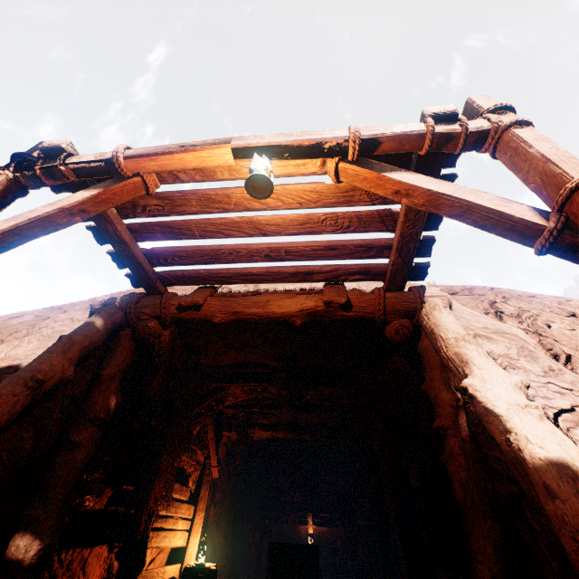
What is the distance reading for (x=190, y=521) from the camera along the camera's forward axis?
677cm

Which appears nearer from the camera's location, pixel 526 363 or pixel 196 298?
pixel 526 363

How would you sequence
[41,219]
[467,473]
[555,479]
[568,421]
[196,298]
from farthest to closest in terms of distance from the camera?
[196,298], [467,473], [41,219], [568,421], [555,479]

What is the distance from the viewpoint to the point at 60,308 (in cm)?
635

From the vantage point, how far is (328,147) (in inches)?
103

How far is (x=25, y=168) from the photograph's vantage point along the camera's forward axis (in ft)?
9.59

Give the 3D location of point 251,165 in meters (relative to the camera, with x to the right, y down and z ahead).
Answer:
(-0.31, -1.02, 2.37)

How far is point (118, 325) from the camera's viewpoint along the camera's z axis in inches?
176

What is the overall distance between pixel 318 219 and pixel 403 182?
1348mm

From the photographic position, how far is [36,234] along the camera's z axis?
266cm

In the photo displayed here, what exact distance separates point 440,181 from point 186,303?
352 centimetres

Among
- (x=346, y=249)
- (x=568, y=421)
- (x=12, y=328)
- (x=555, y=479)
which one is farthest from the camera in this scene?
(x=12, y=328)

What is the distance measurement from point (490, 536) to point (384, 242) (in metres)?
3.17

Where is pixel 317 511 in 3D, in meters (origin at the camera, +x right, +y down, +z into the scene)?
(1.31, 10.57, 13.78)

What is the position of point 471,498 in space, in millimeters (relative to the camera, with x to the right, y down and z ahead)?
(1803, 2062, 2863)

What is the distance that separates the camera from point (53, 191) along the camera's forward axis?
349 centimetres

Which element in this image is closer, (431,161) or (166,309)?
(431,161)

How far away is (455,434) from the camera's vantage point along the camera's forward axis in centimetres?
323

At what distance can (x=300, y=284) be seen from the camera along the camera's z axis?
16.2 feet

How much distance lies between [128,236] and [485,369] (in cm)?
443

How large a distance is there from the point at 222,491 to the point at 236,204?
9804 mm

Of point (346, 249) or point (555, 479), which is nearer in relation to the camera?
point (555, 479)

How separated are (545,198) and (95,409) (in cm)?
522
